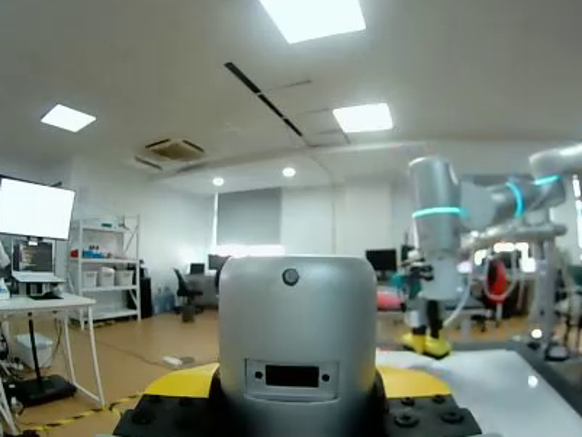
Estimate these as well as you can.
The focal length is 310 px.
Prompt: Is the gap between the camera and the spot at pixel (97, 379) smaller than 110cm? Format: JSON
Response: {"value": false}

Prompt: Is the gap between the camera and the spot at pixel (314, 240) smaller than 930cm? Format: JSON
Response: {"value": true}

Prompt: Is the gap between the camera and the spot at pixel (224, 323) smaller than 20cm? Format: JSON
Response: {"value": true}

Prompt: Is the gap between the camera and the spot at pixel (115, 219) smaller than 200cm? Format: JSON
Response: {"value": false}

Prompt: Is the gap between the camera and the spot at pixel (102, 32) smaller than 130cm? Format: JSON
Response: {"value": false}

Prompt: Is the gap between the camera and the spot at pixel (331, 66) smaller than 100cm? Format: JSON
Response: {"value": false}

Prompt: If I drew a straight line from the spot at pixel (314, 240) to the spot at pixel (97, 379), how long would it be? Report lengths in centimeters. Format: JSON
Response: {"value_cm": 419}

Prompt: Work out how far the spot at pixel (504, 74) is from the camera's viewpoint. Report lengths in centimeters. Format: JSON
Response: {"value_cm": 213}

